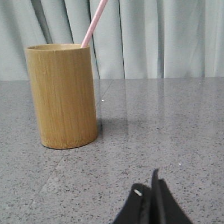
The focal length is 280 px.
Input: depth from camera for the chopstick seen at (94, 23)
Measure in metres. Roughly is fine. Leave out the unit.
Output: 0.37
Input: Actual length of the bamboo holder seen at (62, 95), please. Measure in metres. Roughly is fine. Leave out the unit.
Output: 0.15
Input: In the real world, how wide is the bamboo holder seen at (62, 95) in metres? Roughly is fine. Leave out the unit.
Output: 0.08
